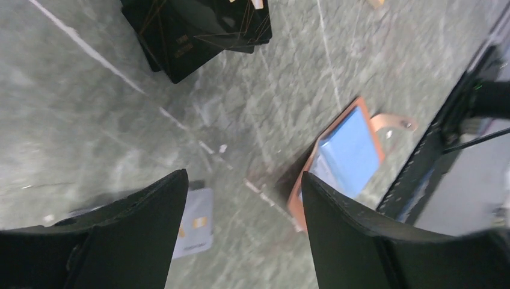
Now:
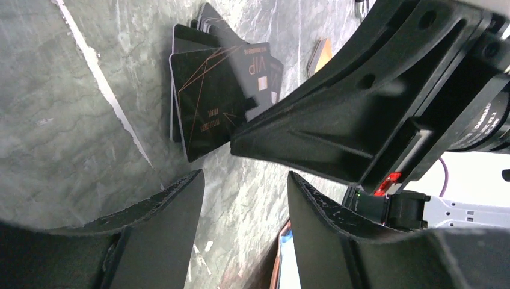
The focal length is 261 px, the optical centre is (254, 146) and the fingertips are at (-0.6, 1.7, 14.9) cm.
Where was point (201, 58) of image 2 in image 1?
[150, 0]
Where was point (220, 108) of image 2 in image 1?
[188, 33]
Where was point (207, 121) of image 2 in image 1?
[180, 47]
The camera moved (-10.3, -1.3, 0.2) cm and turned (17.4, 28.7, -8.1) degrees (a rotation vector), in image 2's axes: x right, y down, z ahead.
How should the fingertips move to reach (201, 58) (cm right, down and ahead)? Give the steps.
Match in image 1: (150, 0)
Lens distortion: small
Without the rotation = (150, 0) rotated by (-17.4, -28.7, 8.1) degrees = (2, 33)
Parallax in x = 2 - 201 = -199 px
Pixels from centre = 2 - 254 = -252 px
Depth = (focal length · move right - pixels from centre · move ahead) / parallax = (261 · (-10.3) - (-252) · 0.2) / (-199) = (-2688.3 - (-50.4)) / (-199) = -2637.9 / (-199) = 13.3 cm
Right of the camera = (x - centre x) · depth / focal length = (201 - 254) · 13.3 / 261 = -2.7 cm
Down from the camera = (y - centre y) · depth / focal length = (58 - 146) · 13.3 / 261 = -4.5 cm
From the fingertips = (right, down, depth) - fingertips = (-2.7, -4.5, 13.3) - (-0.6, 1.7, 14.9) = (-2.1, -6.2, -1.6) cm
If I closed now, would that point be between the fingertips? no
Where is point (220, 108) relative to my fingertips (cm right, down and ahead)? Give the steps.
Match in image 1: (188, 33)
Lens distortion: small
Without the rotation = (188, 33) rotated by (-17.4, -28.7, 8.1) degrees = (45, 82)
Parallax in x = 45 - 220 = -175 px
Pixels from centre = 45 - 254 = -209 px
Depth = (focal length · move right - pixels from centre · move ahead) / parallax = (261 · (-10.3) - (-209) · 0.2) / (-175) = (-2688.3 - (-41.8)) / (-175) = -2646.5 / (-175) = 15.1 cm
Right of the camera = (x - centre x) · depth / focal length = (220 - 254) · 15.1 / 261 = -2.0 cm
Down from the camera = (y - centre y) · depth / focal length = (108 - 146) · 15.1 / 261 = -2.2 cm
From the fingertips = (right, down, depth) - fingertips = (-2.0, -2.2, 15.1) - (-0.6, 1.7, 14.9) = (-1.4, -3.9, 0.2) cm
If I closed now, would that point be between the fingertips? no
